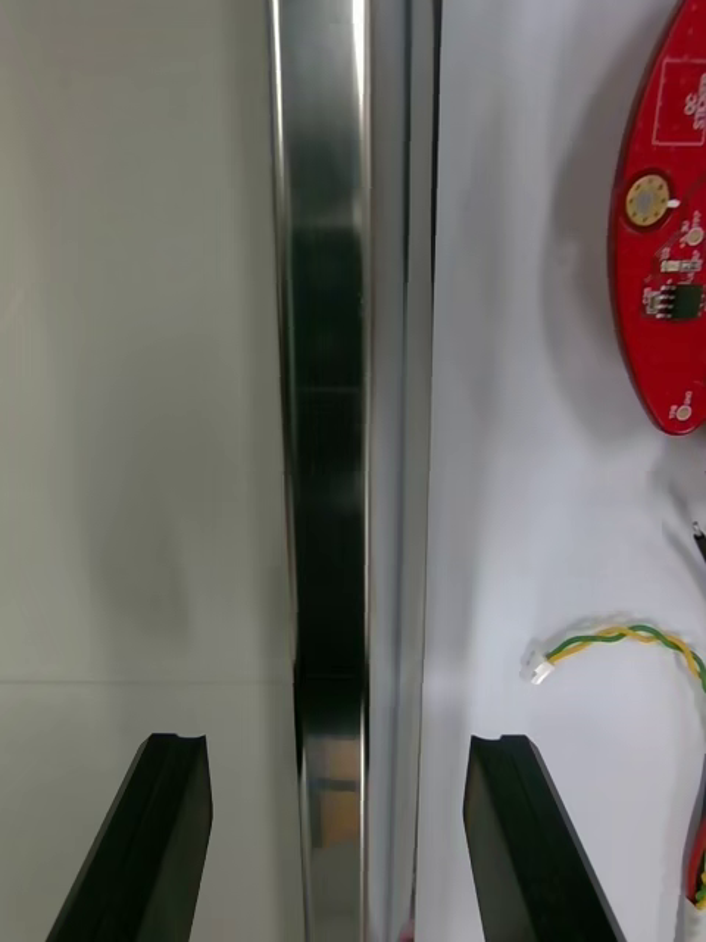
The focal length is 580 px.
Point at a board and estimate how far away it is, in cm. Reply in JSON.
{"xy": [669, 222], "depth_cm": 7.7}
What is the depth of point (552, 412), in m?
0.101
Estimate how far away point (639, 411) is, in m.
0.101
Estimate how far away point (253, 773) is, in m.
0.129
